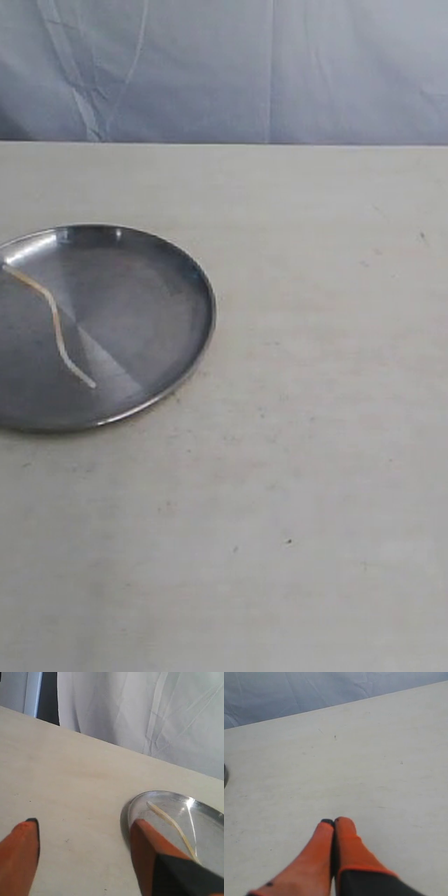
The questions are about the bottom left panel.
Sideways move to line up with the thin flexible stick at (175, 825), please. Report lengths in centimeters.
right: 16.7 cm
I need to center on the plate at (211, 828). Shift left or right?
right
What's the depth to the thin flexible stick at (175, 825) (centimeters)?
43.1 cm
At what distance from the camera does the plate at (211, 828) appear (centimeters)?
45.0 cm
